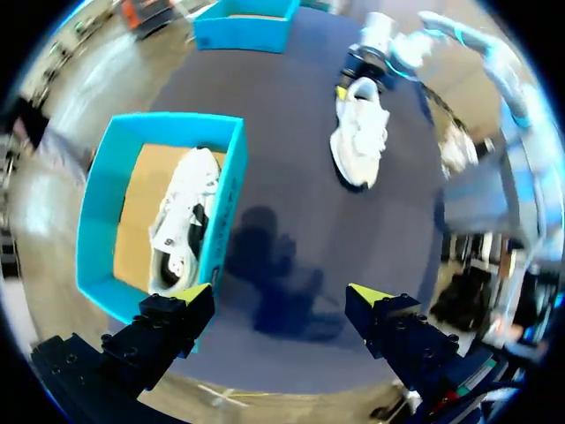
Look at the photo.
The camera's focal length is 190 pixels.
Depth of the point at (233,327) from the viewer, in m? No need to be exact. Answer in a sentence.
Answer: Seen from the camera, the point at (233,327) lies at a depth of 0.35 m.
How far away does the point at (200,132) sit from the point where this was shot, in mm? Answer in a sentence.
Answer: From the viewpoint of this photo, the point at (200,132) is 301 mm away.
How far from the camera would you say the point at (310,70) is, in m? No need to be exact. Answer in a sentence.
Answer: The depth of the point at (310,70) is 0.44 m.
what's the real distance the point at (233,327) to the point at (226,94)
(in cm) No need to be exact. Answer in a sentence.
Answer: The real-world distance between the point at (233,327) and the point at (226,94) is approximately 57 cm.
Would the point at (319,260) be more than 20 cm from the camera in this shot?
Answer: Yes.
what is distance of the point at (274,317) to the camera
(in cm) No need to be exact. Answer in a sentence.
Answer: The estimated depth of the point at (274,317) from the camera is 36 cm.
